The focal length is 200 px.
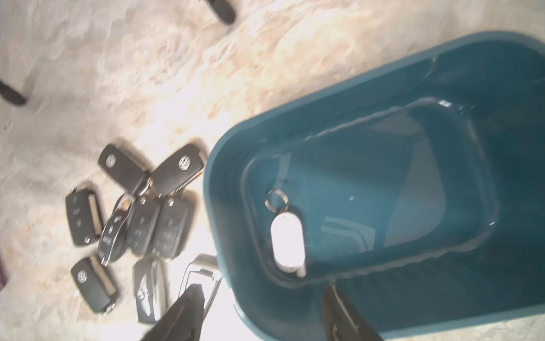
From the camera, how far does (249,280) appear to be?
0.177m

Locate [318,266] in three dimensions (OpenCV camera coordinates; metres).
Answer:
(0.047, 0.092, 0.203)

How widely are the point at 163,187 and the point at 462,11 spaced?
340 millimetres

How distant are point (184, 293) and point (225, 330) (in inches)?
7.25

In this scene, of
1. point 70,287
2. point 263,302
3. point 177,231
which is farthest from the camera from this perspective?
point 70,287

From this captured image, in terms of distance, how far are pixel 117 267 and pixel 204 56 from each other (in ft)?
0.886

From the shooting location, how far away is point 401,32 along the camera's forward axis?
0.204m

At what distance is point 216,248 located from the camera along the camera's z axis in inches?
6.04

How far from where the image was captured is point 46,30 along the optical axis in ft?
0.877

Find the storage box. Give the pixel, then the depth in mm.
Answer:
(368, 105), 188 mm

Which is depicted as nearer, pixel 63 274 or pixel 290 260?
pixel 290 260

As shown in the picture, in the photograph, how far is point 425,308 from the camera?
0.145m

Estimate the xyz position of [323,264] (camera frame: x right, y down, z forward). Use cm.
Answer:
(5.2, 9.0, 20.3)

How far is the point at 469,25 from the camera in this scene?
0.644ft

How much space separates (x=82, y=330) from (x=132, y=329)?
0.257 feet

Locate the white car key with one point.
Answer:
(286, 236)

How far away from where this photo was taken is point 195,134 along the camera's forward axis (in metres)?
0.233

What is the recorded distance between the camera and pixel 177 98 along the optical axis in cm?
23.7

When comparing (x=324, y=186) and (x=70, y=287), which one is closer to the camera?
(x=324, y=186)
